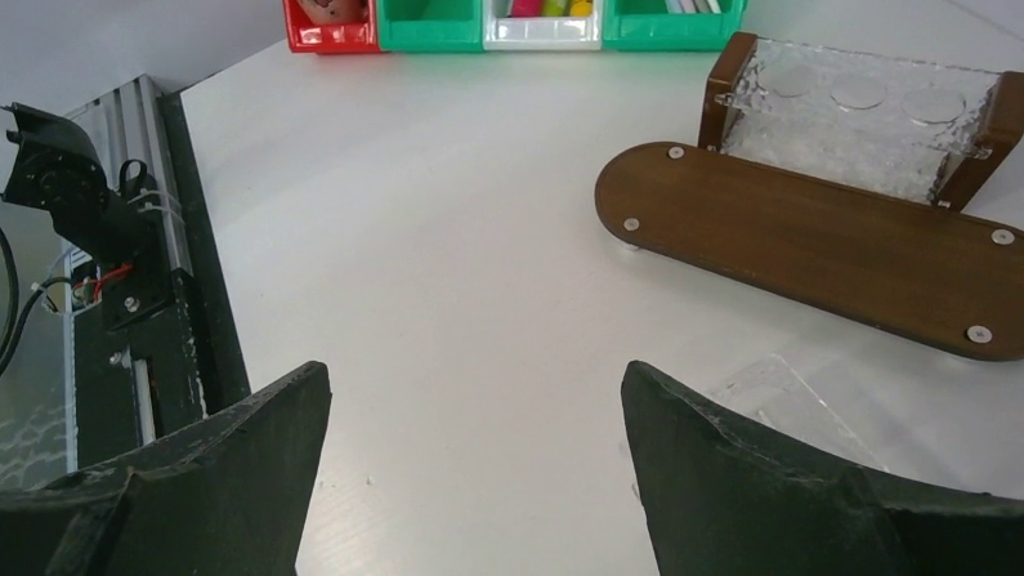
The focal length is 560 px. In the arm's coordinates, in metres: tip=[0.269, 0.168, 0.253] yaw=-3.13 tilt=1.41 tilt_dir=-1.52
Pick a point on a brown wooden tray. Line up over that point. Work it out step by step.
Brown wooden tray: pixel (897, 263)
Going straight down, the gripper lands at: (574, 516)
Gap right in the image ≈ 0.226 m
Gap up in the image ≈ 0.143 m
Image right, in the arm's axes = (cos(yaw), sin(yaw)) = (cos(-3.13), sin(-3.13)) = (-1.000, -0.012)
Image up, in the arm's axes = (-sin(yaw), cos(yaw)) = (0.012, -1.000)
Move = gap right × image right + gap up × image up = 0.226 × (-1.000, -0.012) + 0.143 × (0.012, -1.000) = (-0.224, -0.146) m
Goal = tip + move = (0.269, 0.168) + (-0.224, -0.146) = (0.045, 0.022) m
Distance to move = √((-0.224)² + (-0.146)²) = 0.267 m
Lined up already (within 0.02 m)? 0.267 ≥ 0.02, so no
